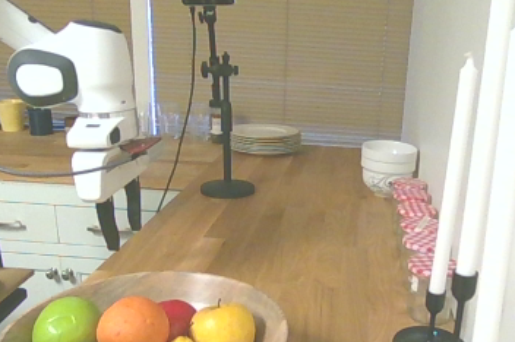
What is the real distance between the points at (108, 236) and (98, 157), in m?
0.146
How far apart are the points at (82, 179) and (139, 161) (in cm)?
15.7
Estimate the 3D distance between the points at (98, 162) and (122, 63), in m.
0.155
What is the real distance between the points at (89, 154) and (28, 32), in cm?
26.8
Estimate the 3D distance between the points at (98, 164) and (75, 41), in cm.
18.1
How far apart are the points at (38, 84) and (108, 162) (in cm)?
14.7
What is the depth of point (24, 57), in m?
0.825
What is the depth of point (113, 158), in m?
0.888
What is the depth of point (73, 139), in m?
0.829
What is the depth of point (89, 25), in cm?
82.5
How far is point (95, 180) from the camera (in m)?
0.833
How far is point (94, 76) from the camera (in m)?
0.839
